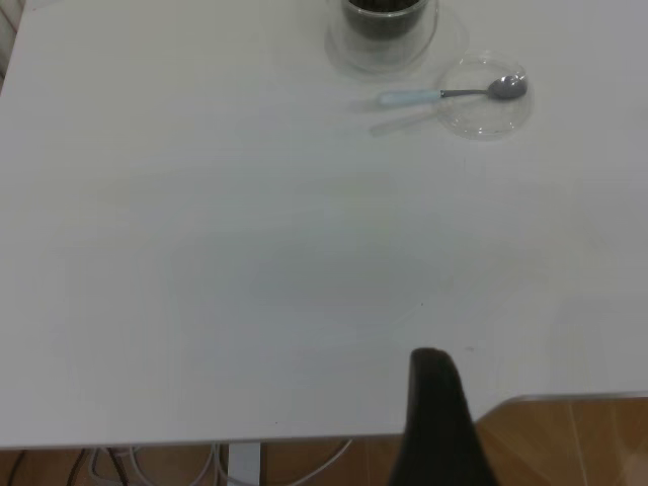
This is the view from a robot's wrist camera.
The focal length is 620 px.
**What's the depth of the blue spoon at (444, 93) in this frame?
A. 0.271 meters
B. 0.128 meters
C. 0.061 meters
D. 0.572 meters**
D

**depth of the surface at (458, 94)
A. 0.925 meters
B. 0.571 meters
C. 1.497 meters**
B

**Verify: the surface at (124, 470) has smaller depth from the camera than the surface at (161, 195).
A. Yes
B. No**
B

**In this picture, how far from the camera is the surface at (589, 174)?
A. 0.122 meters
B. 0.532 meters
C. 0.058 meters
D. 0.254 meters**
B

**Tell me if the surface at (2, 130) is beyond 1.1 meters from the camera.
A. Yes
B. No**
B

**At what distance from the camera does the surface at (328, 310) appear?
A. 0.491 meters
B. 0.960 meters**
A

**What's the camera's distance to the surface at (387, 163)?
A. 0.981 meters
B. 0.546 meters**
B

